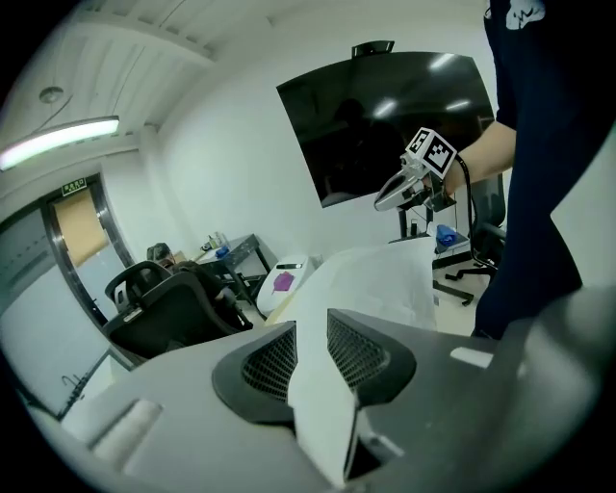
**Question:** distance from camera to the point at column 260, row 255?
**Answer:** about 1.57 m

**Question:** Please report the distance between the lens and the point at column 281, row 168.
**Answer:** about 1.14 m

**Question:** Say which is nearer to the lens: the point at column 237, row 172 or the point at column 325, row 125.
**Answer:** the point at column 325, row 125

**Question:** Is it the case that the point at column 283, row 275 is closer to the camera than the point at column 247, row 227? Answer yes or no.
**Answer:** yes

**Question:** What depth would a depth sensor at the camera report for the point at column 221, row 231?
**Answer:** about 1.58 m

